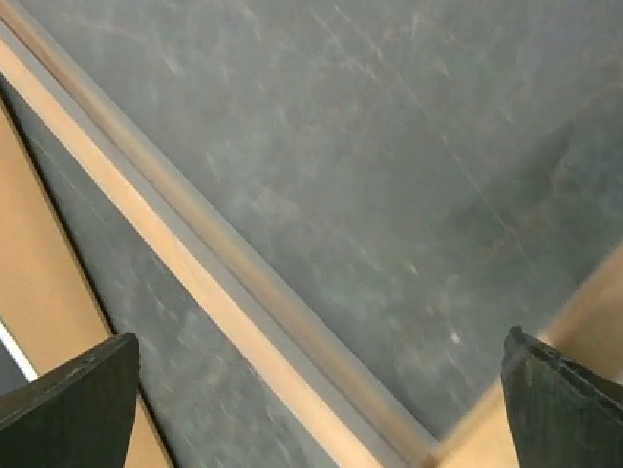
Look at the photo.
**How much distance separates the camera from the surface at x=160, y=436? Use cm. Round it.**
31 centimetres

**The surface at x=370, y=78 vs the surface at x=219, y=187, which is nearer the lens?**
The surface at x=370, y=78

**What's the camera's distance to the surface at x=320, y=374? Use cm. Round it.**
20 centimetres

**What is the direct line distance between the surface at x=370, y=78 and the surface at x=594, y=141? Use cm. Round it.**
7 centimetres

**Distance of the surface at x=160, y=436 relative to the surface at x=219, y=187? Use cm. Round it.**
14 centimetres

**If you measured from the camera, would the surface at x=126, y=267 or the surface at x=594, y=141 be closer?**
The surface at x=594, y=141

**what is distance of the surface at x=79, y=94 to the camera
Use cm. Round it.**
27 centimetres

